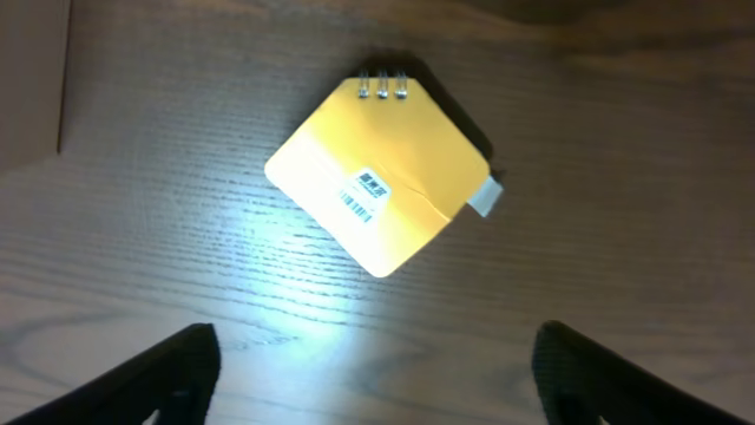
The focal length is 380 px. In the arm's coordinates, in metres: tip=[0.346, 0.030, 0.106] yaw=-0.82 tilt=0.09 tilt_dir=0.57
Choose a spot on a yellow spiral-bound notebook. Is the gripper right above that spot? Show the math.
Yellow spiral-bound notebook: at (381, 169)
Spot straight below the gripper: (372, 220)
Error right in the image ≈ 0.004 m
Error up in the image ≈ 0.023 m
Image right, in the arm's axes = (cos(yaw), sin(yaw)) = (cos(-0.82), sin(-0.82)) = (0.682, -0.731)
Image up, in the arm's axes = (-sin(yaw), cos(yaw)) = (0.731, 0.682)
Move = error right · image right + error up · image up = 0.004 · (0.682, -0.731) + 0.023 · (0.731, 0.682) = (0.020, 0.013) m
Goal = tip + move = (0.346, 0.030) + (0.020, 0.013) = (0.366, 0.043) m
Length of the move = √(0.020² + 0.013²) = 0.024 m
Lined up (within 0.02 m)? 0.024 ≥ 0.02, so no
